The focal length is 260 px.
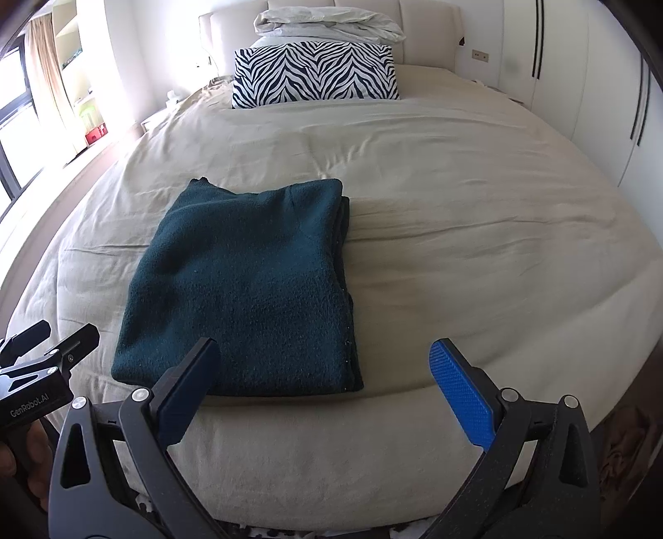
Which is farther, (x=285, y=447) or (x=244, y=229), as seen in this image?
(x=244, y=229)

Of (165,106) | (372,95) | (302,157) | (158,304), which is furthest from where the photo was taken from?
(165,106)

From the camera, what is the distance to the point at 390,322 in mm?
231

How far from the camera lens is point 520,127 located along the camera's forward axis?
23.04 inches

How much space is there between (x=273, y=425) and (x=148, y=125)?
220.8 centimetres

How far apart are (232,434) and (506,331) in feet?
0.92

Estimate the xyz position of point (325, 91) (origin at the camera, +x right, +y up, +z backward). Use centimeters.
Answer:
(0.9, 63.2, -75.3)

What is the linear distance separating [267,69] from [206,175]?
2.001ft

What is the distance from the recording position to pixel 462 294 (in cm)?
24.3

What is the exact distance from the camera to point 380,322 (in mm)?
232

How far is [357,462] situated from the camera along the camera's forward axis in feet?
0.51

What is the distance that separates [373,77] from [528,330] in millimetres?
921

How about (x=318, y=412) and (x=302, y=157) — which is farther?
(x=302, y=157)

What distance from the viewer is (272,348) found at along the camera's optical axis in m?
0.18

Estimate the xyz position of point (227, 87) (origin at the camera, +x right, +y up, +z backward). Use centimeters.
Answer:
(-57.0, 107.7, -116.2)

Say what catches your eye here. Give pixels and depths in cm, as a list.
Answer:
- dark green garment [245, 290]: 20.9 cm
- beige bed [477, 232]: 29.8 cm

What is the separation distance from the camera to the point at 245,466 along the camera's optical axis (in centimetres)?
15.5

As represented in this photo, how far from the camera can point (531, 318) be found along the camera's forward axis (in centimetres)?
21.4
